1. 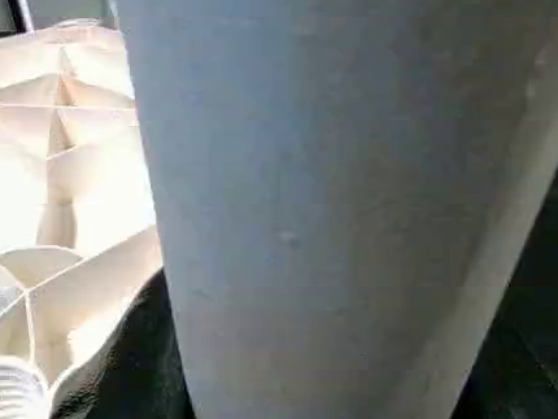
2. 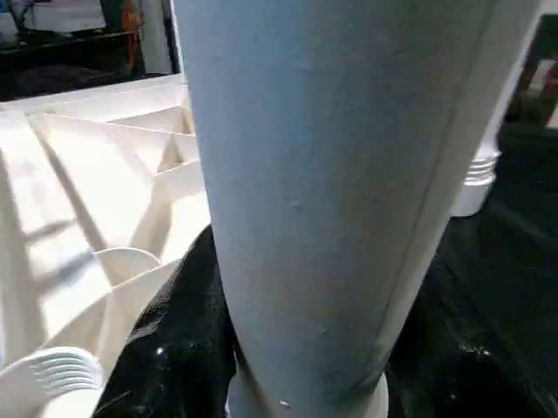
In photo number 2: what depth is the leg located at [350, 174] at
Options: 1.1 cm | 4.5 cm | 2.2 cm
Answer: 4.5 cm
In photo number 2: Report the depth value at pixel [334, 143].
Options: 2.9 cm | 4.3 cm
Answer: 4.3 cm
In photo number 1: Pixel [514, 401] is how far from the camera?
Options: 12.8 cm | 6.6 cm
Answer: 6.6 cm
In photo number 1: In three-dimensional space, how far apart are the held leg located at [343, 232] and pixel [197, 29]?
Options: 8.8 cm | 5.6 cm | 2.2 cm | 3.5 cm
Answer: 2.2 cm
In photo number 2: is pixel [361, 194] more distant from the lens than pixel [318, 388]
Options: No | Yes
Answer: No
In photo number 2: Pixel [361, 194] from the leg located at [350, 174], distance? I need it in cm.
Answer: 0.4 cm.
